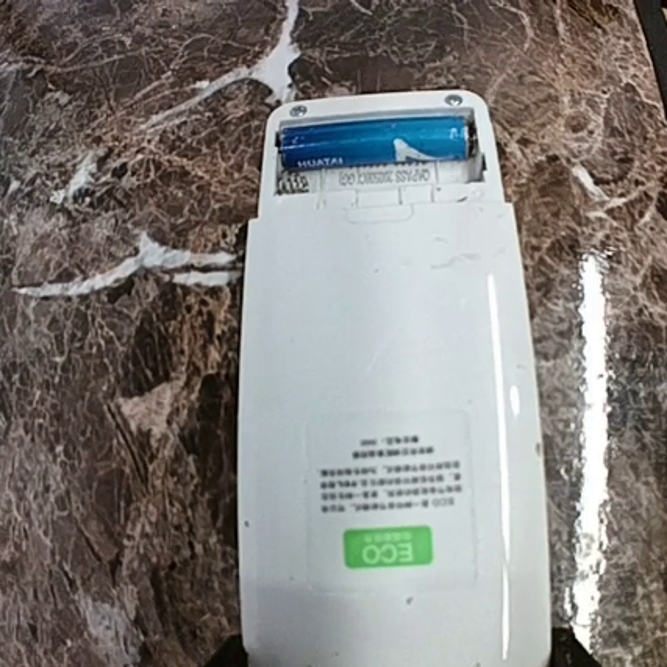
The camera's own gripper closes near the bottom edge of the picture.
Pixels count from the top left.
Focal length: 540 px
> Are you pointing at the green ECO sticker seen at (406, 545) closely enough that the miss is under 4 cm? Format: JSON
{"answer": true}
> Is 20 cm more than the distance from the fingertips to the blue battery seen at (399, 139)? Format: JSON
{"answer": true}
